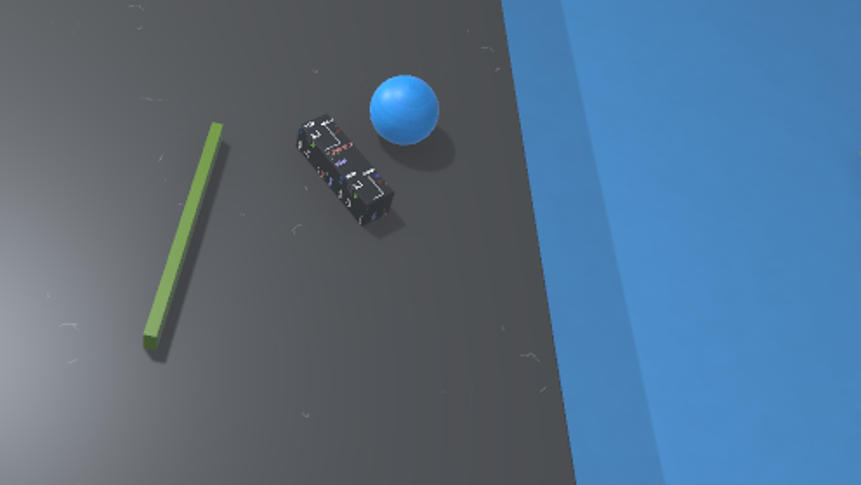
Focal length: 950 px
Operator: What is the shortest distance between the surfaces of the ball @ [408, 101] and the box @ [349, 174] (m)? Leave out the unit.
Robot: 0.035
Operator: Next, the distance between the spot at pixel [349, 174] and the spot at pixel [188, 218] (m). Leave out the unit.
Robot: 0.148
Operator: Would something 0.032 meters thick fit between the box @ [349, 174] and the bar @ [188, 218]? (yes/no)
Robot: Yes
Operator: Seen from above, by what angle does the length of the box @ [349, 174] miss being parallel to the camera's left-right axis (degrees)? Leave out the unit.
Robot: 51
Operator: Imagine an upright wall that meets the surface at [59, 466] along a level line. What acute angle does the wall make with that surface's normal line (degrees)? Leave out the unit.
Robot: 0
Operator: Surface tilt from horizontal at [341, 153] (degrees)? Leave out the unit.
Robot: 1
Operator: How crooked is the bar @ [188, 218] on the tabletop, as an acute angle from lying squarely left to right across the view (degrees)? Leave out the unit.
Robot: 85
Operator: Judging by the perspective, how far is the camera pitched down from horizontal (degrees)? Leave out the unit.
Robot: 52
